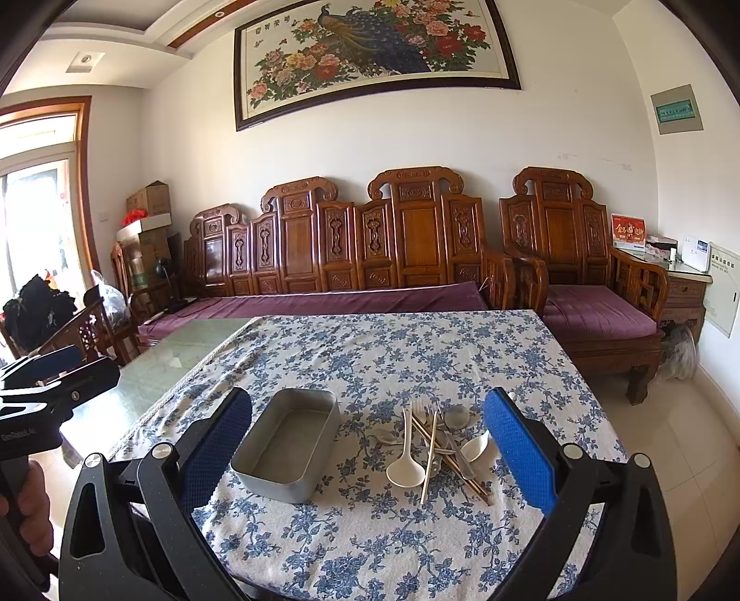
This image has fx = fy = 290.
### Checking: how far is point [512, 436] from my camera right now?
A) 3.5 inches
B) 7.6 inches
A

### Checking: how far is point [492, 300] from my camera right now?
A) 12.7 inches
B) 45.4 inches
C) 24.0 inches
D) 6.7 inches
B

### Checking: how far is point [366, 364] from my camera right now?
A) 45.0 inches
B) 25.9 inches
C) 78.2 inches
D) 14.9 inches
B

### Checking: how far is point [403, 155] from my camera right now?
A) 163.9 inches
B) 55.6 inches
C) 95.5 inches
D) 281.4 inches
B

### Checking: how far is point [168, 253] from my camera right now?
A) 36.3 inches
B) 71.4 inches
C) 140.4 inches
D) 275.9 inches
B

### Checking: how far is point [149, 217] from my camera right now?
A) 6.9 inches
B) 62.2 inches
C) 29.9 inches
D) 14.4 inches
B

